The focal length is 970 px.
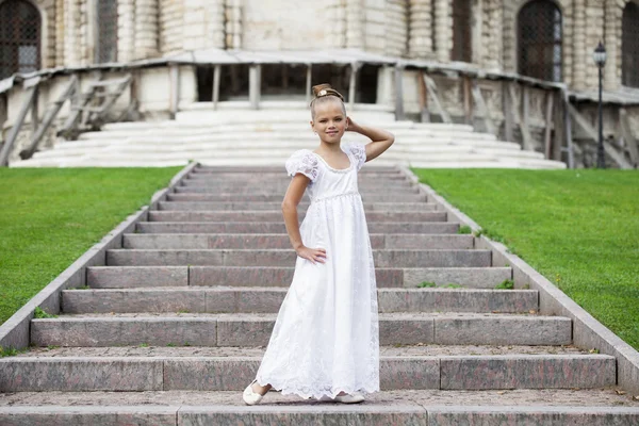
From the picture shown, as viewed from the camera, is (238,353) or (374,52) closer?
(238,353)

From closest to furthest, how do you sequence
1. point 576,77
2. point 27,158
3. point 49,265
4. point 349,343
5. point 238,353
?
point 349,343
point 238,353
point 49,265
point 27,158
point 576,77

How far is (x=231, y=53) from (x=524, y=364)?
22212 mm

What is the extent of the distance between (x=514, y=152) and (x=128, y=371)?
18.9 m

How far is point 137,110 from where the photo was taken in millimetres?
27875

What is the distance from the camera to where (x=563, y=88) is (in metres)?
31.6

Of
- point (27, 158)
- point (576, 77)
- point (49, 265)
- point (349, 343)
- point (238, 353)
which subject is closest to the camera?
point (349, 343)

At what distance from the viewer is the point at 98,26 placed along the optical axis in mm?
34062

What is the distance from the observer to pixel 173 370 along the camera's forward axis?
23.0ft

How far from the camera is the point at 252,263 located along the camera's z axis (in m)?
10.5

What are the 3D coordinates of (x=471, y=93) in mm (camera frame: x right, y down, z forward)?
(4457, -3519, 28516)

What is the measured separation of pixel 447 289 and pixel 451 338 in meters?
1.30

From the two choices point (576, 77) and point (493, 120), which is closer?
point (493, 120)

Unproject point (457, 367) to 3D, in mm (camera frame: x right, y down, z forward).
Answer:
(1000, 1123, 7039)

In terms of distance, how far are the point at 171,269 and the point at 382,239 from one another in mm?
2749

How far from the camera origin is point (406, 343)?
26.5 ft

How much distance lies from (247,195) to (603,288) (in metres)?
6.86

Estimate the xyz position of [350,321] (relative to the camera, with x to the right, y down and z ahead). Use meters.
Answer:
(0.19, 0.66, 5.89)

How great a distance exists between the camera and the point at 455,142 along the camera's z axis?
2364cm

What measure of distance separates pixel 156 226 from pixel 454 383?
626 centimetres

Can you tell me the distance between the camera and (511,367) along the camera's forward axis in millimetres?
7090

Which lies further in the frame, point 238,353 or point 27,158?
point 27,158

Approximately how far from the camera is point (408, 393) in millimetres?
6891
